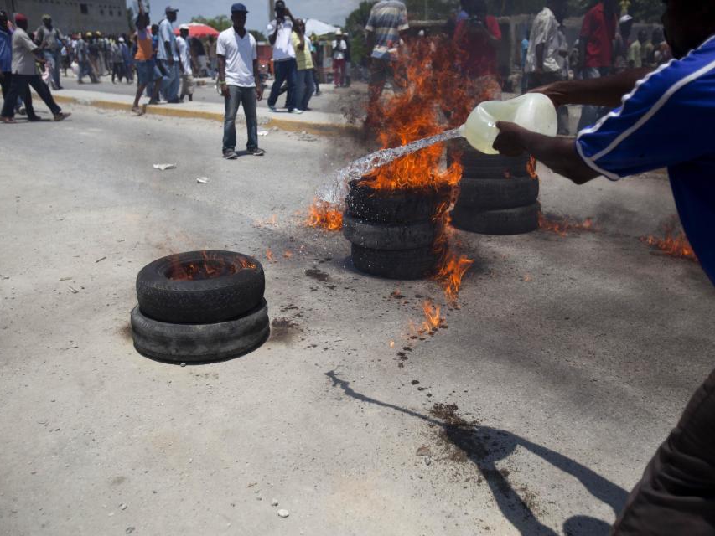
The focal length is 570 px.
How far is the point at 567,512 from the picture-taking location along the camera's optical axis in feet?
8.06

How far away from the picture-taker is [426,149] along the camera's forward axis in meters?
4.83

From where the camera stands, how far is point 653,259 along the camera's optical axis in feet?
18.0

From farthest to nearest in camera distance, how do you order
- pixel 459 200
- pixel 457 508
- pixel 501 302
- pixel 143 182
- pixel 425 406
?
1. pixel 143 182
2. pixel 459 200
3. pixel 501 302
4. pixel 425 406
5. pixel 457 508

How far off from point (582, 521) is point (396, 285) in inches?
106

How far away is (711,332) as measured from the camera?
407 centimetres

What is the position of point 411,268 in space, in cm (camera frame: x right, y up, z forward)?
(46, 0, 493)

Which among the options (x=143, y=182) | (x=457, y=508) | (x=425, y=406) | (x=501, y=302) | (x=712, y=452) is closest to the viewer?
(x=712, y=452)

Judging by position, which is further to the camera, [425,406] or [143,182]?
[143,182]

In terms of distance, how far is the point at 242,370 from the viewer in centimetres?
356

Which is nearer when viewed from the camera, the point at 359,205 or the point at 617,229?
the point at 359,205

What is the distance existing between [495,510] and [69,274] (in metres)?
4.17

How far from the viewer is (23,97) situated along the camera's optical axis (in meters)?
12.9

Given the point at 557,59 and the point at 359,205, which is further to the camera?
the point at 557,59

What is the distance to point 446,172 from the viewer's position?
5.40 m

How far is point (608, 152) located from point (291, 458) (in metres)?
1.98

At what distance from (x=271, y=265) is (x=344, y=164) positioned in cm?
376

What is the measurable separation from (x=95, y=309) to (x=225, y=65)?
605cm

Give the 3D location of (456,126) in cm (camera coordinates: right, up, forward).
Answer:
(104, 149, 598)

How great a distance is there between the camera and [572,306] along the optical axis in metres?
4.50

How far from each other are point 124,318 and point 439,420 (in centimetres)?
252

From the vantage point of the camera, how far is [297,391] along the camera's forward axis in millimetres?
3311

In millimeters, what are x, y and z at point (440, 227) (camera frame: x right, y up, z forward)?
(722, 353, 4961)
